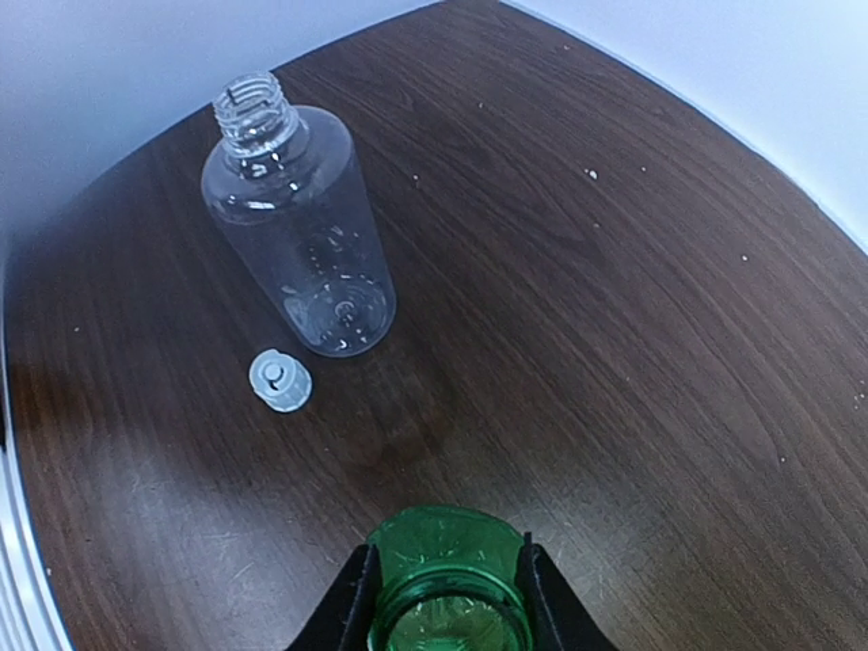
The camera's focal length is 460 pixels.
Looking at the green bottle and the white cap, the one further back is the white cap.
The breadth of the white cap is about 1.6 inches.
